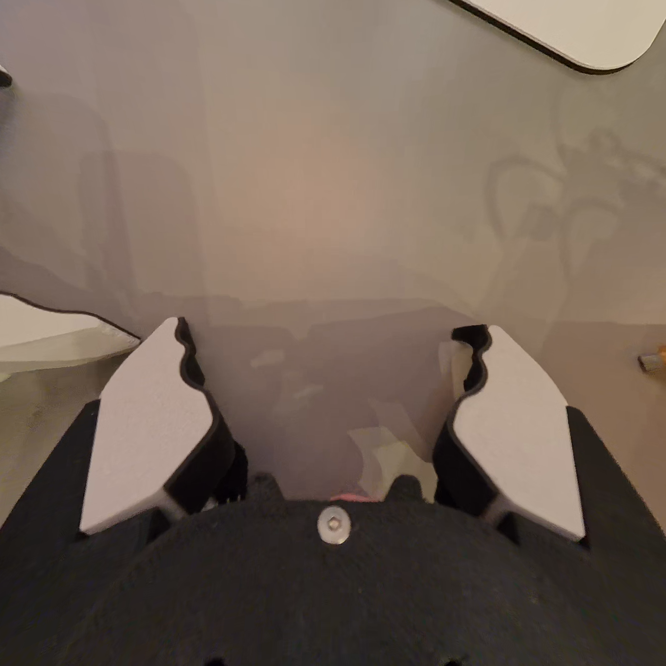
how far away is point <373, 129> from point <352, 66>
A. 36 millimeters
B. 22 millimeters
A
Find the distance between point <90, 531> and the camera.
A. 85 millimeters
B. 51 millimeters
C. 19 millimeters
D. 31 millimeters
B
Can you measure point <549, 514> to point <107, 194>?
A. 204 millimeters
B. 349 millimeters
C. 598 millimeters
A
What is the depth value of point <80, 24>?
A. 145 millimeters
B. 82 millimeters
A
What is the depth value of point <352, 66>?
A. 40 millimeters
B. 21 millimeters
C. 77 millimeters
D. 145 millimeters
D
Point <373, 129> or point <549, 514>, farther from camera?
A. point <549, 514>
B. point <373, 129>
B
